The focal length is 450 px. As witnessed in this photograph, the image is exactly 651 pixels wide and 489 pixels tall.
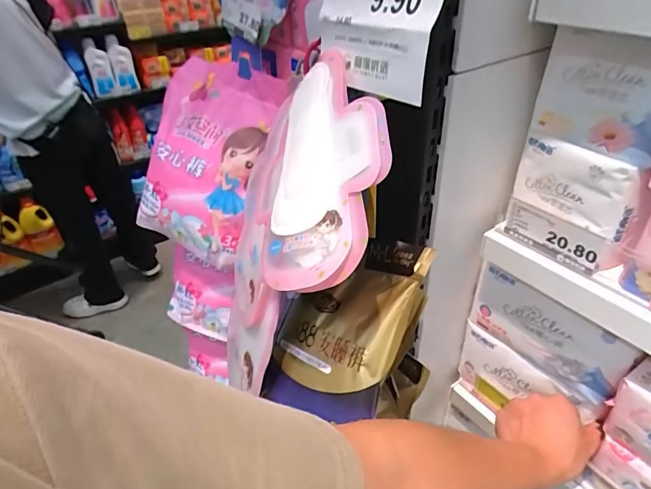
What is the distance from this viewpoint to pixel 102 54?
1.587 metres

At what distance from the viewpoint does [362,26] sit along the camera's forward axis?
0.346 metres

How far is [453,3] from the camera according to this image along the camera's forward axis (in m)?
0.316

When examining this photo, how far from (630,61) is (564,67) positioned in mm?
49

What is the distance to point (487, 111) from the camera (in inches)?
15.10

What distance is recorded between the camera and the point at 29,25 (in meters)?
1.249

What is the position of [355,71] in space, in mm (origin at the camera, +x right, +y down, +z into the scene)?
(24, -138, 358)

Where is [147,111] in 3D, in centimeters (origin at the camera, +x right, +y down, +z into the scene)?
(-72.5, -54.2, 181.6)

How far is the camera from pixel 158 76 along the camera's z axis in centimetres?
166.5

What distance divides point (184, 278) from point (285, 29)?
380 mm

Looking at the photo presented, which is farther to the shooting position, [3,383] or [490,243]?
[490,243]

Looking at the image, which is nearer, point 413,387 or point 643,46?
point 643,46

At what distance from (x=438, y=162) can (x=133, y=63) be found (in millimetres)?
1695

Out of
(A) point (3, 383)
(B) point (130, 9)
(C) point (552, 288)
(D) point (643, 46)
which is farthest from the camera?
(B) point (130, 9)

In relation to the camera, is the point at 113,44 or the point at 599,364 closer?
the point at 599,364

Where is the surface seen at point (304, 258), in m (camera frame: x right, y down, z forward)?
(-0.017, 0.011, 0.360)

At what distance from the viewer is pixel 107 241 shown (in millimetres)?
2083

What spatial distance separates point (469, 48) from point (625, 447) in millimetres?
394

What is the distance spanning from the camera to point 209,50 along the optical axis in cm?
147.9

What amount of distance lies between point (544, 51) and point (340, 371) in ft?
1.082

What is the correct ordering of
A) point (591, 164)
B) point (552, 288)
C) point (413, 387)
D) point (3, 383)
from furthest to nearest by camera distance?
1. point (413, 387)
2. point (552, 288)
3. point (591, 164)
4. point (3, 383)

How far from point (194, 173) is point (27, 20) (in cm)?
109.3

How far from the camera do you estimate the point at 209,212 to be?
0.572 metres
